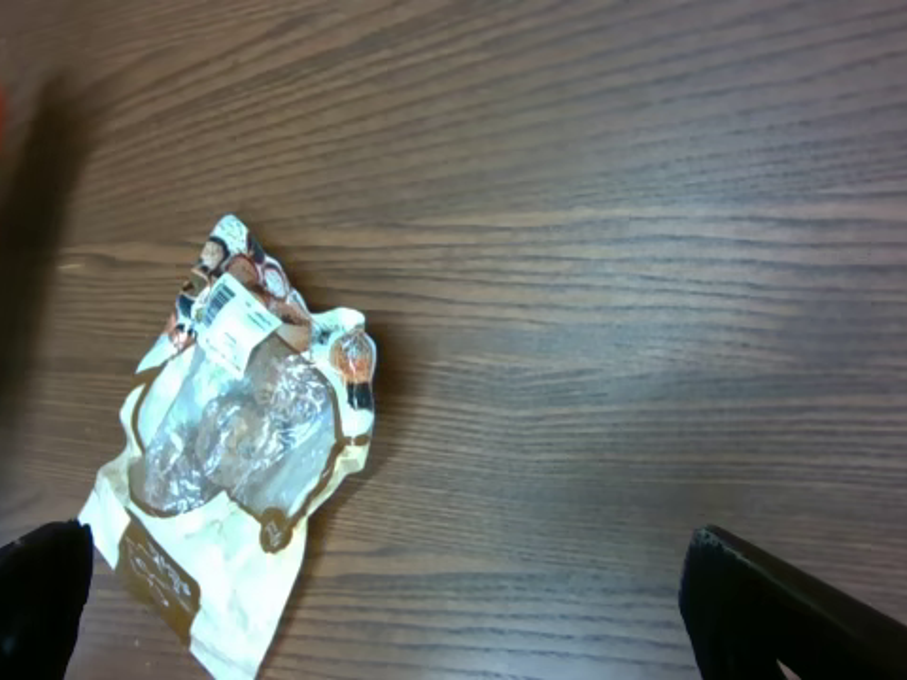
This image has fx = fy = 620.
Q1. What's the distance from my viewpoint to the packet at x=246, y=416? Give it in mm.
A1. approx. 307 mm

Q2. How far do the fingertips need to slide left or right to match up with the packet at x=246, y=416? Give it in mm.
A2. left by 69 mm

